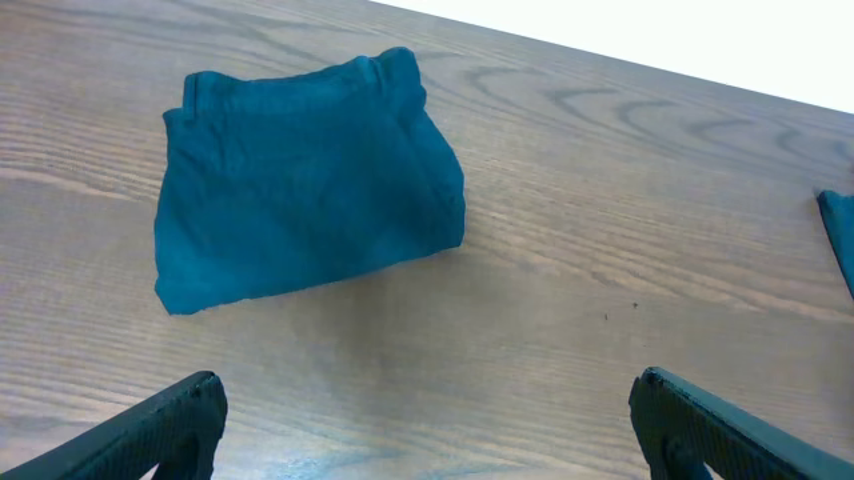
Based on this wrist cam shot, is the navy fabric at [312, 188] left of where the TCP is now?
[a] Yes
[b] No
a
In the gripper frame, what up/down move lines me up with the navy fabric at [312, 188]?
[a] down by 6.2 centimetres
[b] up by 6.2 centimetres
a
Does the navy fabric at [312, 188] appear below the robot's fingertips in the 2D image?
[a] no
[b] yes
a
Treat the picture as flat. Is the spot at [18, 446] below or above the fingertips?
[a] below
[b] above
a
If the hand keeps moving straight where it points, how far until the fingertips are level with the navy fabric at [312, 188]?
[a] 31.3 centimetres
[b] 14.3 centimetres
a
